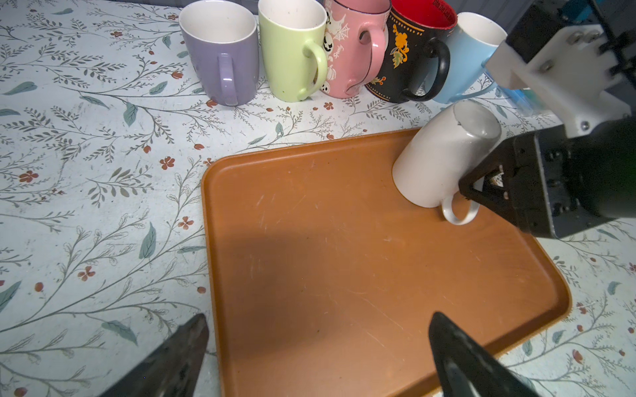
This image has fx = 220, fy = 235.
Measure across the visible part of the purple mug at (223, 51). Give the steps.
Physical size ≈ 7.8 cm
Opposite edges: (190, 55), (257, 49)
Apparent size = √((257 − 190)² + (55 − 49)²) = 67 px
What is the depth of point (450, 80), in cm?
36.2
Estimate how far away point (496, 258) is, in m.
0.272
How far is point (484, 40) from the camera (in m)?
0.352
